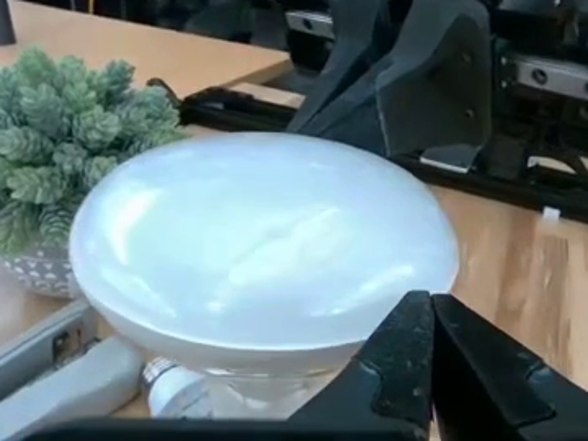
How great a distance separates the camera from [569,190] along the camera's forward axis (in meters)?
0.490

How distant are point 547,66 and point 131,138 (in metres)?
0.234

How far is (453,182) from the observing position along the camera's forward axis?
51.4cm

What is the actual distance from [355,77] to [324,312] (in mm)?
110

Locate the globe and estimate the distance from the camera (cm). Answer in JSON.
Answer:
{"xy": [262, 258], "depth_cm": 12.5}

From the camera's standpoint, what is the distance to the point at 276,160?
153 mm

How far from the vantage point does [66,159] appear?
11.65 inches

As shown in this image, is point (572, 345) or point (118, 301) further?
point (572, 345)

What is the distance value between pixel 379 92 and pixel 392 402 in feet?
0.447

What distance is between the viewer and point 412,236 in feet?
0.423

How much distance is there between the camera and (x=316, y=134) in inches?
7.05

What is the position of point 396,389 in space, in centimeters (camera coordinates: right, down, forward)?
(1.3, 2.1, 6.4)

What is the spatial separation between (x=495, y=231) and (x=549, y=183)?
3.99 inches

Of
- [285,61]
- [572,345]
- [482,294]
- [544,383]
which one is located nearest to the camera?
[544,383]

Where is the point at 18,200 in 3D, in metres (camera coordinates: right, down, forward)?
(-0.134, -0.010, 0.279)

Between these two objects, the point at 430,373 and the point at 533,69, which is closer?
the point at 430,373

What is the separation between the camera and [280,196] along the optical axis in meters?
0.141

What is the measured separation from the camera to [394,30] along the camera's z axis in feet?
0.666
